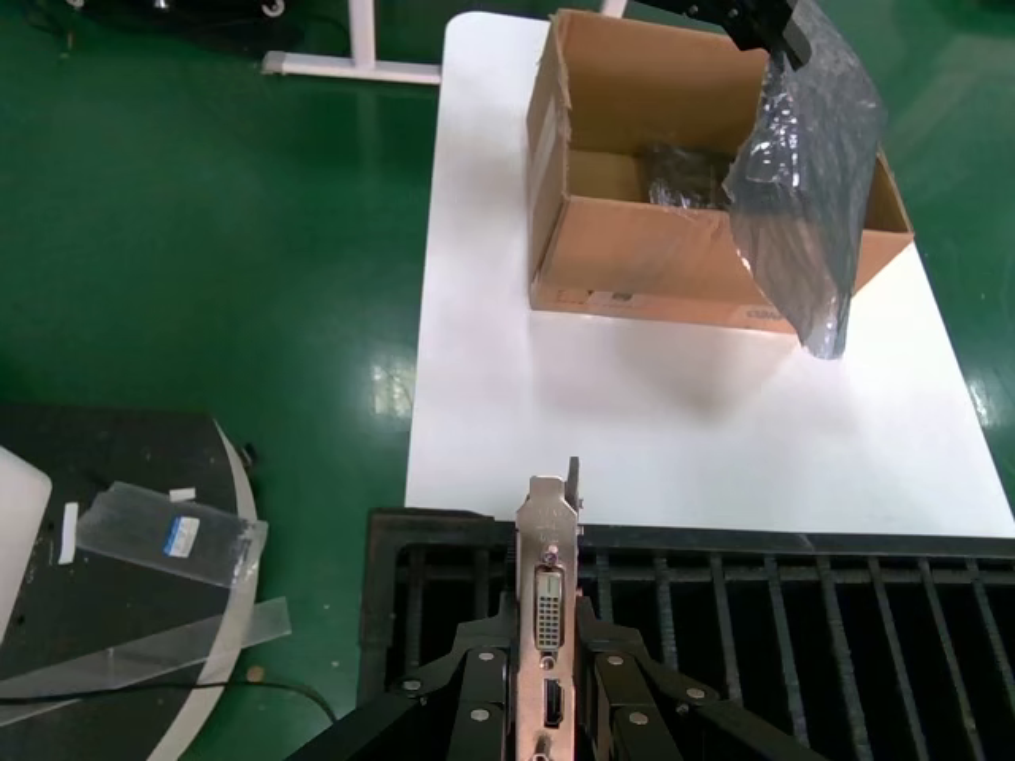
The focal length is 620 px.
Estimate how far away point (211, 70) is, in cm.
163.7
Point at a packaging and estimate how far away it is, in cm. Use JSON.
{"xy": [132, 523], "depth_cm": 89.0}
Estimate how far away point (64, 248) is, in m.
1.333
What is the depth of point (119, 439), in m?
0.941
